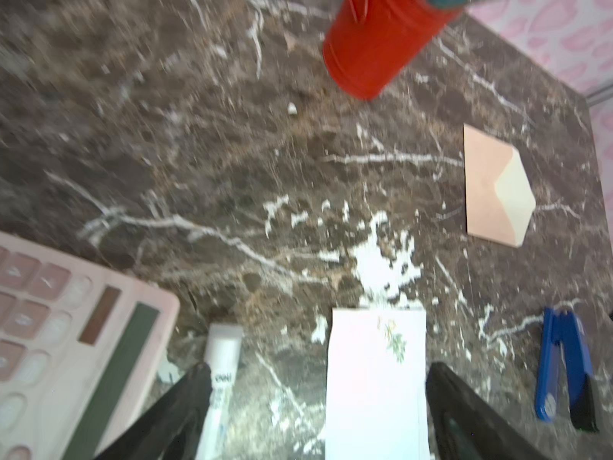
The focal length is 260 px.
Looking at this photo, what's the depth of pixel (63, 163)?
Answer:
0.194 metres
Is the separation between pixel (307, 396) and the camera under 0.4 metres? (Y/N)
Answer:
Y
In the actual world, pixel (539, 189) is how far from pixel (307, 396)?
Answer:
0.516 metres
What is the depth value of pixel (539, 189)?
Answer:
0.447 metres
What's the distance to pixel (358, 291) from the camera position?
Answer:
0.270 metres
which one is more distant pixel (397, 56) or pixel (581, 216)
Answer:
Pixel (581, 216)
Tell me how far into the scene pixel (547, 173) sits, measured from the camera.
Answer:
0.466 metres
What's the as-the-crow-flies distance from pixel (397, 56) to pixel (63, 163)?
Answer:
0.297 metres
